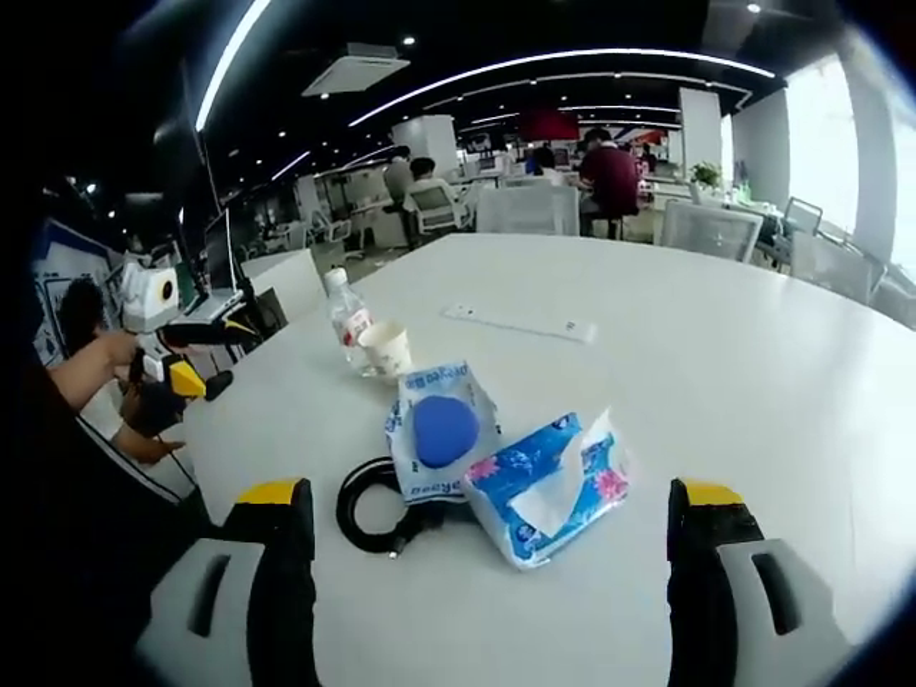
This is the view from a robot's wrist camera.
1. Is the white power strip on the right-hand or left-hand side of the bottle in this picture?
right
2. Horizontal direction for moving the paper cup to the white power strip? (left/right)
right
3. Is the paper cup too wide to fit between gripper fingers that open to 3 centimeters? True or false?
true
